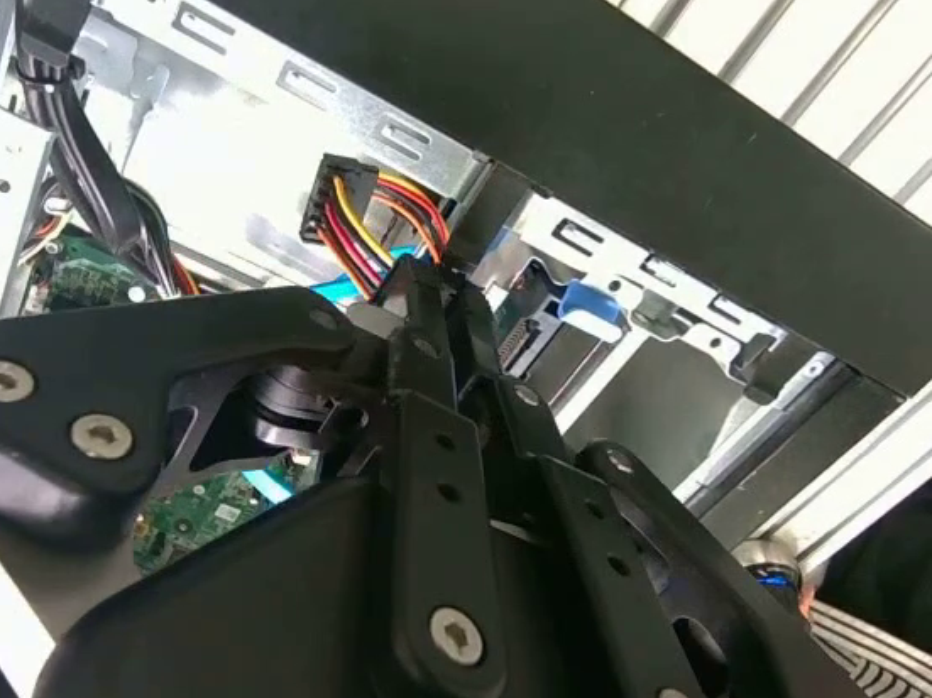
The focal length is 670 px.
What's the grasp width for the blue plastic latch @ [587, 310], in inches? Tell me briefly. The breadth of the blue plastic latch @ [587, 310] is about 0.4 inches.
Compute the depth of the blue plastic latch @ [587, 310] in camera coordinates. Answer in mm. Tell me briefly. The camera sees the blue plastic latch @ [587, 310] at a depth of 171 millimetres.
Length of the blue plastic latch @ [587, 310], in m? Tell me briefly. The longest measurement of the blue plastic latch @ [587, 310] is around 0.016 metres.
